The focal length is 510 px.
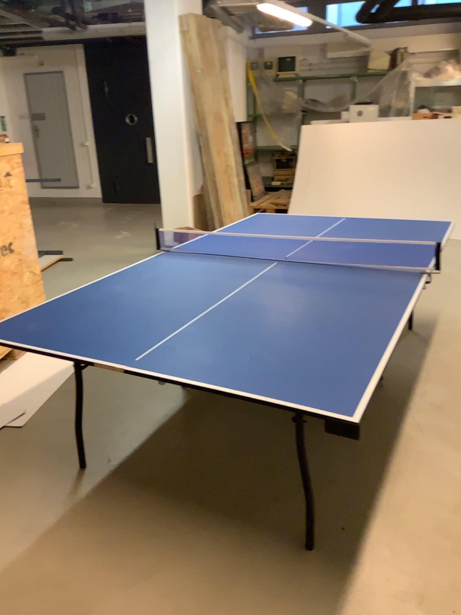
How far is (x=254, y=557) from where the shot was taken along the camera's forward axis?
72.2 inches

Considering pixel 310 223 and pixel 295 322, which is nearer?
pixel 295 322

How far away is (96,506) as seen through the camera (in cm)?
210

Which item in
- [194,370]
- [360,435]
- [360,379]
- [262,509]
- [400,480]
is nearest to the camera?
[360,379]

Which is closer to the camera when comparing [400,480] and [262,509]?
[262,509]

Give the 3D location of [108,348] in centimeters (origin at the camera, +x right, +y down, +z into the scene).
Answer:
(-42, 17, 176)

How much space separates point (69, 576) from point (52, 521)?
0.30m

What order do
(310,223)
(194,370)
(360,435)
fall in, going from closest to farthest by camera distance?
(194,370)
(360,435)
(310,223)

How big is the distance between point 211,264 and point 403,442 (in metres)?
1.31

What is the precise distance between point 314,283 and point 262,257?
1.51ft

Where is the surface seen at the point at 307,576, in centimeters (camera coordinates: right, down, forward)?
(27, 95, 175)

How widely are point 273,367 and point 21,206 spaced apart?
263cm

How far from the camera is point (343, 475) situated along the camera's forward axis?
222cm

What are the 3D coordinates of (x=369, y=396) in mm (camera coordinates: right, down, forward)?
(743, 506, 2686)

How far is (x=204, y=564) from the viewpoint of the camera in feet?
5.94

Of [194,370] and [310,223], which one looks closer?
[194,370]

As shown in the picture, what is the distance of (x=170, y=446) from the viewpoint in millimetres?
2473

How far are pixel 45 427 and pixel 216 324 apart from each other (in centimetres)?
129

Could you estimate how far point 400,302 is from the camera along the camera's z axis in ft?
6.79

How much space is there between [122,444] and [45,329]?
83 centimetres

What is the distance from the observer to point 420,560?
70.7 inches

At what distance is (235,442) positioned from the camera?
8.19ft

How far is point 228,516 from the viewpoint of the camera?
203 cm
